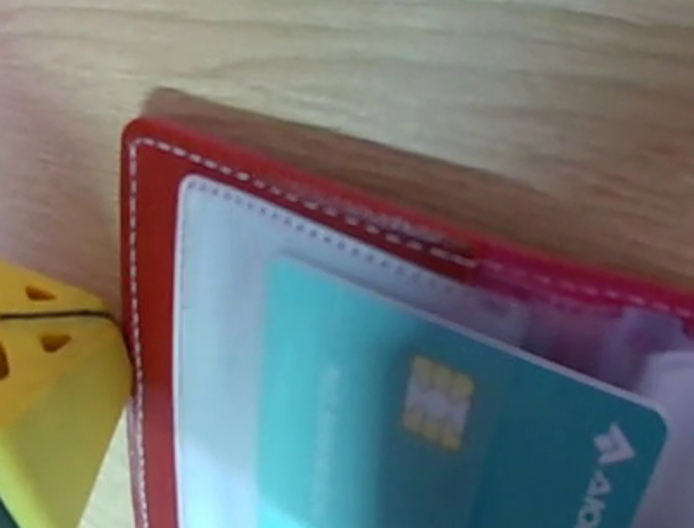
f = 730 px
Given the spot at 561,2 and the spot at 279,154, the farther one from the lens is the spot at 279,154.
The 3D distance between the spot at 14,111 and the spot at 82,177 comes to 0.9 inches.
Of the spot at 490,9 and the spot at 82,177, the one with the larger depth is the spot at 82,177.
